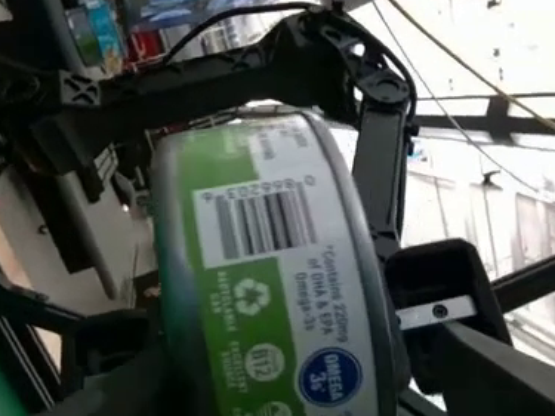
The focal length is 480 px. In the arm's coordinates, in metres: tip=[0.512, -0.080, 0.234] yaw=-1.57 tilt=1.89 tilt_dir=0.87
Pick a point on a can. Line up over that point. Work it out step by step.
Can: at (277, 283)
Going straight down, the gripper lands: left of the picture
Offset right in the picture ≈ -0.002 m
Offset up in the picture ≈ -0.032 m
Picture right, in the arm's axes = (cos(yaw), sin(yaw)) = (cos(-1.57), sin(-1.57)) = (0.001, -1.000)
Picture up, in the arm's axes = (-sin(yaw), cos(yaw)) = (1.000, 0.001)
Move = offset right × picture right + offset up × picture up = -0.002 × (0.001, -1.000) + (-0.032) × (1.000, 0.001) = (-0.032, 0.002) m
New position = tip + move = (0.512, -0.080) + (-0.032, 0.002) = (0.480, -0.078) m
Distance to move = √((-0.032)² + 0.002²) = 0.032 m
Already lined up (within 0.02 m)? 0.032 ≥ 0.02, so no
